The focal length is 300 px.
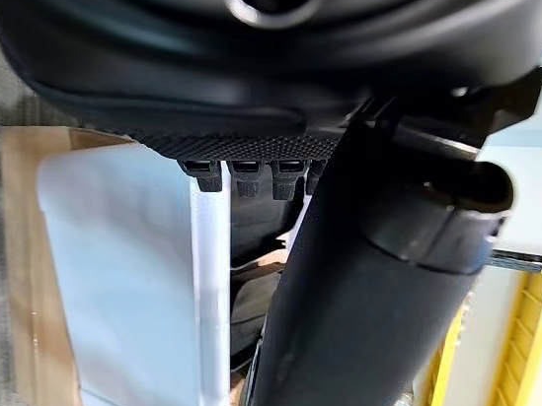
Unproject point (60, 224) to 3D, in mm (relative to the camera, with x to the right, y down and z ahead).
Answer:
(-327, 34, 461)

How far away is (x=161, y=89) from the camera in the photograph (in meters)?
0.056

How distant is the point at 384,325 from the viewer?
6.5 centimetres

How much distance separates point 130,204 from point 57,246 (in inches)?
8.86

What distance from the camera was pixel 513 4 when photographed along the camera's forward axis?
4.0 cm

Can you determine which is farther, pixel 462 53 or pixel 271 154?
pixel 271 154

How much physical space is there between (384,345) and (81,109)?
84 mm

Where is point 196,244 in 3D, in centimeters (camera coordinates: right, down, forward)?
(-7.7, 4.4, 30.5)

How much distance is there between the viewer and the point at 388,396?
73 mm

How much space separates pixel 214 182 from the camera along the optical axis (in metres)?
0.152

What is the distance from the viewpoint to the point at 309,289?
6.8cm

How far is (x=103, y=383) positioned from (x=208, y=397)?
0.269 meters

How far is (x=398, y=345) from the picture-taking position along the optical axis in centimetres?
6.7

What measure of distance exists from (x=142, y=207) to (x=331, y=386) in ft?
1.061

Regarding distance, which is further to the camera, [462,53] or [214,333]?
[214,333]

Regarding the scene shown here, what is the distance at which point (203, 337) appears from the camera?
32.1cm

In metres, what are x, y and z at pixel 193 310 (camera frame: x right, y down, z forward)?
(-0.086, 0.122, 0.326)

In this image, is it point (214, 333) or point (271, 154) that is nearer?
point (271, 154)

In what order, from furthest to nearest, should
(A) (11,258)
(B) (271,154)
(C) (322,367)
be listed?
(A) (11,258) > (B) (271,154) > (C) (322,367)

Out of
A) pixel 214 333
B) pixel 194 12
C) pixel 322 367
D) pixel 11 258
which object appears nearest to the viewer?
pixel 194 12

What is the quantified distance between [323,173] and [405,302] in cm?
3.2

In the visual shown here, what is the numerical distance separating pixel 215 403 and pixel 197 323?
0.094m

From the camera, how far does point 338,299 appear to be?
0.065 m
